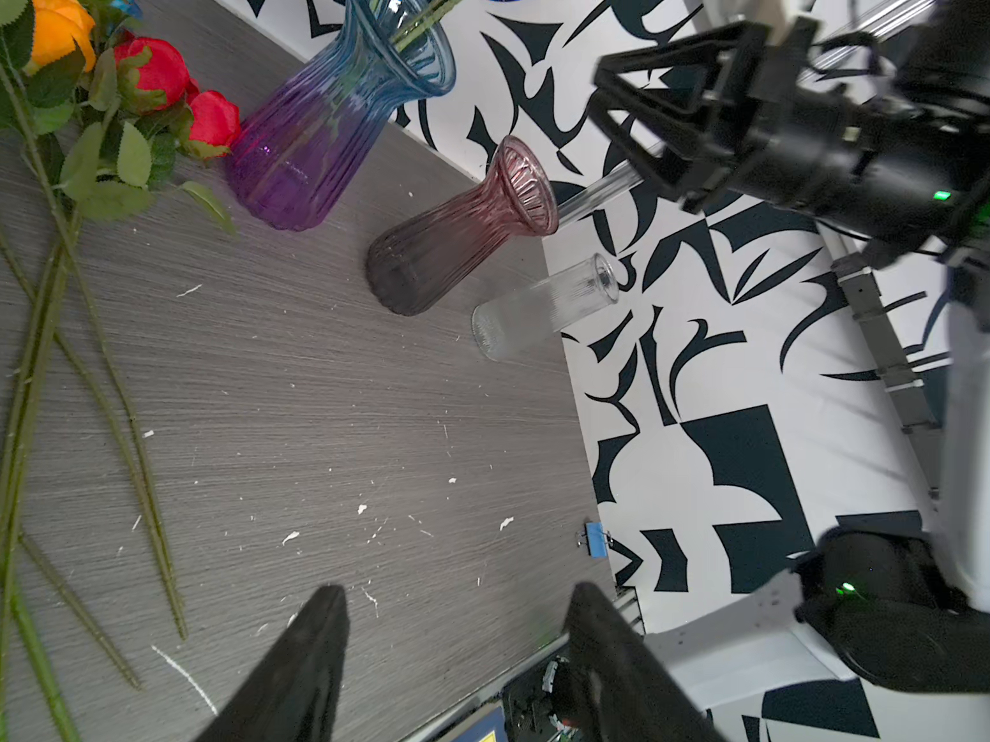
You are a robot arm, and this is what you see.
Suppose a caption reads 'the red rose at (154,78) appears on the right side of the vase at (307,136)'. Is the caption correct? no
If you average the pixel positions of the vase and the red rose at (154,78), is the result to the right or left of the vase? left
